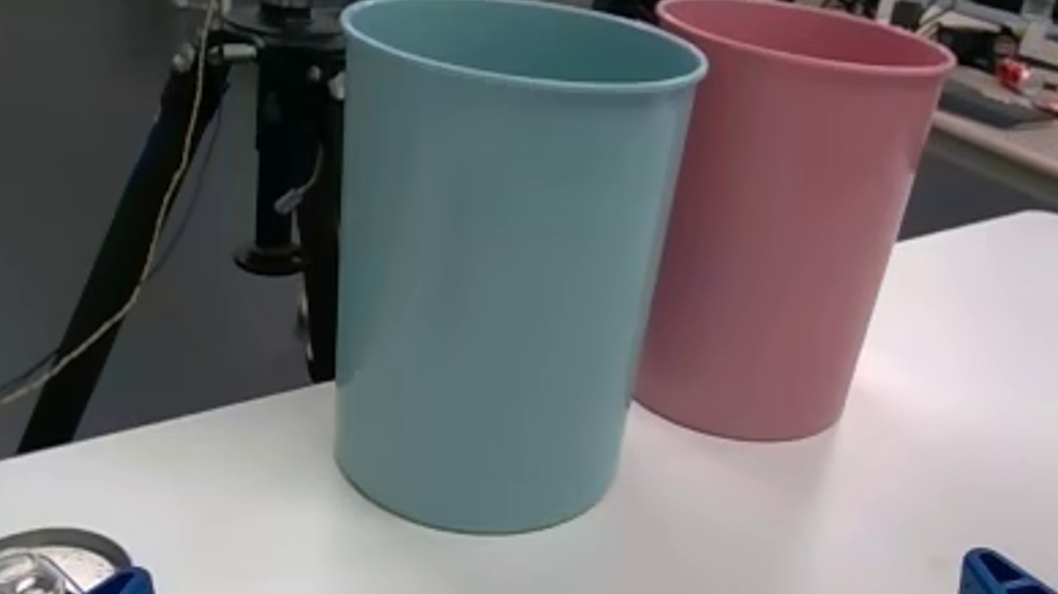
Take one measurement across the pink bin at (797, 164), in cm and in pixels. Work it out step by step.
Physical span ≈ 26.6 cm
Edges: (749, 437), (810, 8)
Span in the image = sqrt((810 - 749)^2 + (437 - 8)^2) = 433 px
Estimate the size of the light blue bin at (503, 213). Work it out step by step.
Physical span ≈ 26.6 cm
Edges: (517, 530), (524, 2)
Span in the image = sqrt((524 - 517)^2 + (530 - 2)^2) = 528 px
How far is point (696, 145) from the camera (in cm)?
56.2
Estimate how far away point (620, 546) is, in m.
0.510
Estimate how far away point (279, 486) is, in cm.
51.9
